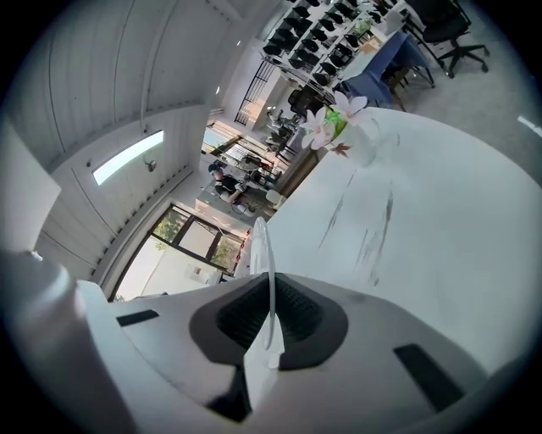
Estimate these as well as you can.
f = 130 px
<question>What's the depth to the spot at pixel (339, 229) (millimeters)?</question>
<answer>231mm</answer>
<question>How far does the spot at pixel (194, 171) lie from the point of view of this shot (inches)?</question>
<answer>137.8in</answer>
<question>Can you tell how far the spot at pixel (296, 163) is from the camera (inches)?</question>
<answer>112.6in</answer>
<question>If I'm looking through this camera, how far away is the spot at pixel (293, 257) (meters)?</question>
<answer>0.330m</answer>
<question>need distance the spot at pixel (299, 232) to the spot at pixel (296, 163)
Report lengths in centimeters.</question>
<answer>281.6cm</answer>
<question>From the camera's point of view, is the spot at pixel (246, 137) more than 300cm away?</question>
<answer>yes</answer>
